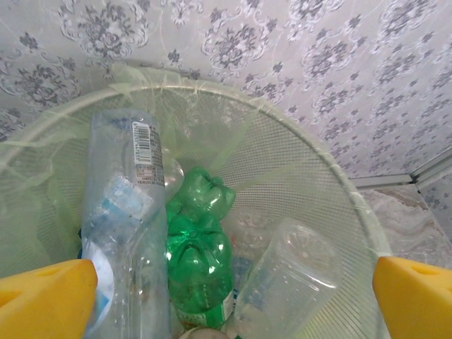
[request] Along the direction of approach, how far does the green bottle located at column 203, row 193 lie ahead of the tips? (in millimetres)
[reply] 165 millimetres.
[request] Am I to the right of the green bottle located at column 203, row 193, meaning I should slide left? Write 1 for yes and 0 for no.
[reply] 1
